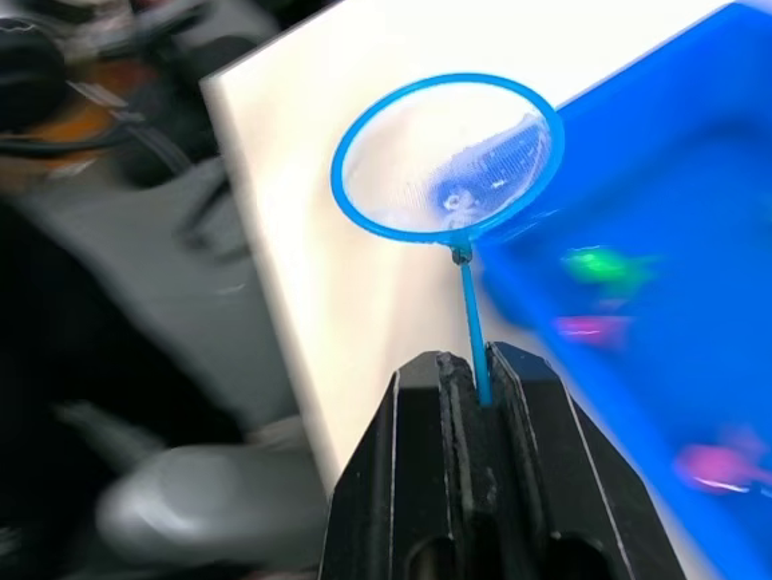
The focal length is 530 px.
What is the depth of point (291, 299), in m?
0.37
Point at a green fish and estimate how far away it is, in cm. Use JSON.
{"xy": [596, 265], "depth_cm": 27.8}
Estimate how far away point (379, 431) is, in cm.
6.9
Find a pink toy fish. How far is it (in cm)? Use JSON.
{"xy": [602, 332], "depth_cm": 26.2}
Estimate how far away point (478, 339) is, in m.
0.10
